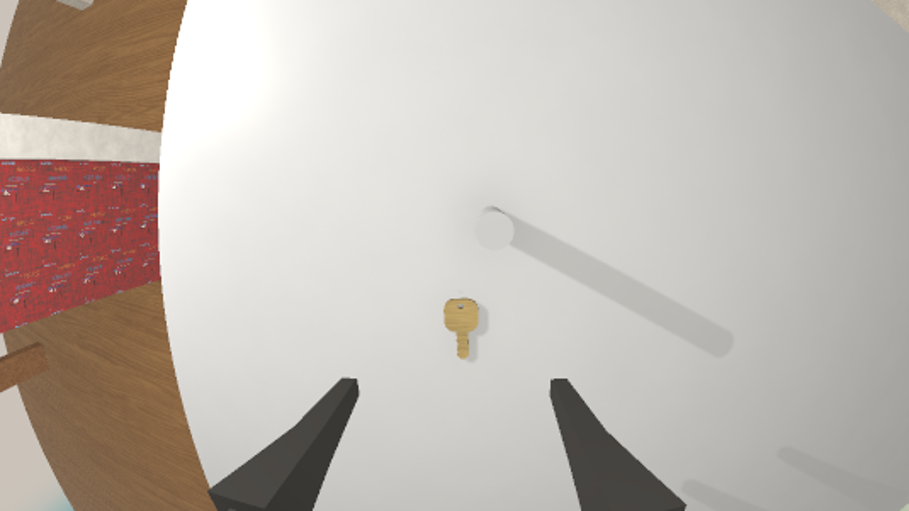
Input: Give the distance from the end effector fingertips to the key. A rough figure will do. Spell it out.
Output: ninety-five millimetres
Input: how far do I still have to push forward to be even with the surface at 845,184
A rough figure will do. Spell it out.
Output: ninety-six millimetres
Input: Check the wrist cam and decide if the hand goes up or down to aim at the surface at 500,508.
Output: down
